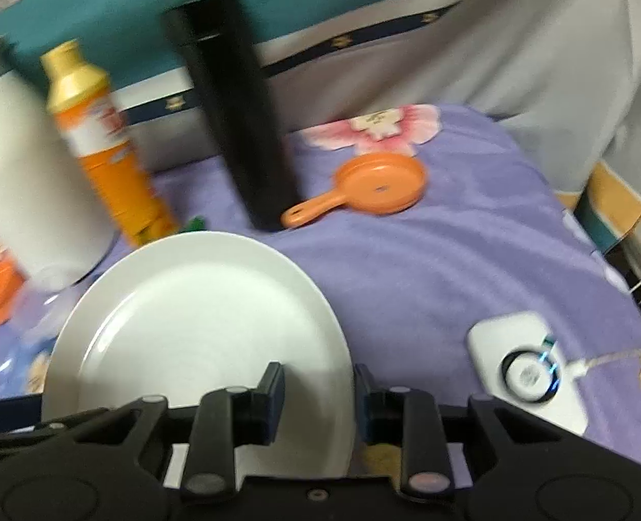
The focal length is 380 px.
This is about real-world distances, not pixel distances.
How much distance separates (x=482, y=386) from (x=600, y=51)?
16.58 inches

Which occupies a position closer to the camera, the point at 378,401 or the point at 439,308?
the point at 378,401

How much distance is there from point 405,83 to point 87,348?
0.419m

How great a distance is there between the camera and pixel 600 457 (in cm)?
5.1

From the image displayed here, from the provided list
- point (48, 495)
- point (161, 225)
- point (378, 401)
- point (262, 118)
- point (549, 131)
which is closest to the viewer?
point (48, 495)

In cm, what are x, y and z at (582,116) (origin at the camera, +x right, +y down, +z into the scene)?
(33.7, -19.0, 37.9)

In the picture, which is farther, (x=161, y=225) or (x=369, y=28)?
(x=161, y=225)

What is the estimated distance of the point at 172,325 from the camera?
188 mm

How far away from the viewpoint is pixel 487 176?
0.369 metres

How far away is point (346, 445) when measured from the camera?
0.426 feet

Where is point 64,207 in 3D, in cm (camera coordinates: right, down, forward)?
(-28.1, -6.2, 34.9)

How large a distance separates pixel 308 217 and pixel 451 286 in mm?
144

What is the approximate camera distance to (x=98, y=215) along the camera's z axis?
399 millimetres

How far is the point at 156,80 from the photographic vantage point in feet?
1.126

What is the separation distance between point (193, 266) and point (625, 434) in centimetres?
29.5

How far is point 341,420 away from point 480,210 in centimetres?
26.7

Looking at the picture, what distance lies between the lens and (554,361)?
0.688 ft

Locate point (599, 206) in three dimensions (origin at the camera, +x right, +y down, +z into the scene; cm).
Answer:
(34.7, -7.2, 37.8)

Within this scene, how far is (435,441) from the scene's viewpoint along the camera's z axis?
0.220 feet

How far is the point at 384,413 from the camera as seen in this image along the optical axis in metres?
0.093

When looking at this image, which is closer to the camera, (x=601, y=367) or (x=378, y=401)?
(x=378, y=401)

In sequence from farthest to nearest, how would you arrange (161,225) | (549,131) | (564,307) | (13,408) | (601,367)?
(549,131)
(161,225)
(564,307)
(601,367)
(13,408)

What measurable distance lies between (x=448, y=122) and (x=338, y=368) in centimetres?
38.9
